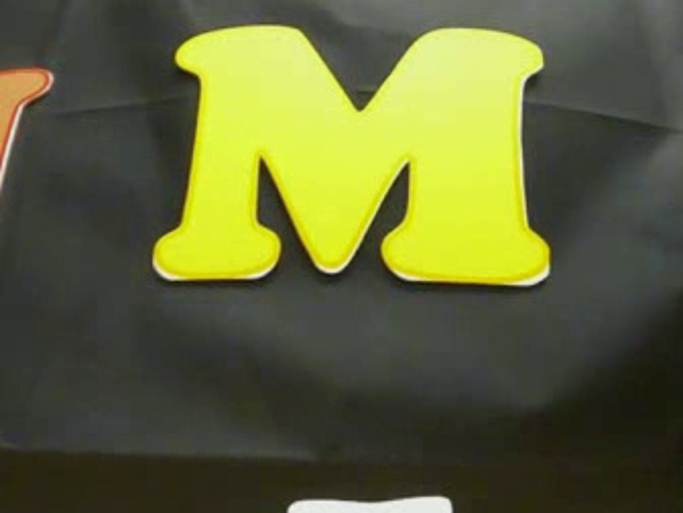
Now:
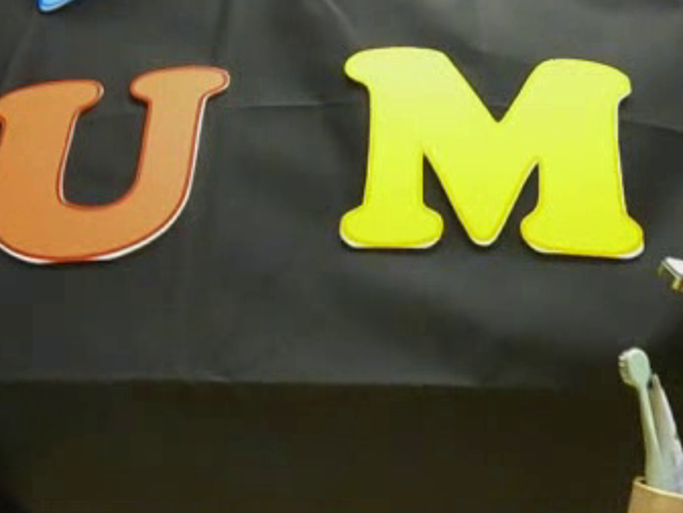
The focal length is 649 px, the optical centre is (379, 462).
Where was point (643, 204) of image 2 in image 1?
[552, 213]
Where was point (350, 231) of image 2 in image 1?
[165, 259]
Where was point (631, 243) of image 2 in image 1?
[532, 265]
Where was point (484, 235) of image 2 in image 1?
[333, 259]
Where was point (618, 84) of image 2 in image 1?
[527, 57]
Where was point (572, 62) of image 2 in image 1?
[466, 31]
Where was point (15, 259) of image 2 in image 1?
out of view
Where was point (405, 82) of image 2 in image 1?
[245, 68]
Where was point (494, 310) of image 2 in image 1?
[342, 359]
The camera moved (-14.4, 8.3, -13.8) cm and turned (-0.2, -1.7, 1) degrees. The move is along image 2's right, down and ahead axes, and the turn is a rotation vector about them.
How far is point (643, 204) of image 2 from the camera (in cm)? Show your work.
In image 1: (552, 213)
Lens distortion: too large to triangulate
Estimated depth ≈ 67.6 cm
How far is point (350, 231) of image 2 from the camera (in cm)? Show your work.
In image 1: (165, 259)
Lens distortion: too large to triangulate
Estimated depth ≈ 66.0 cm
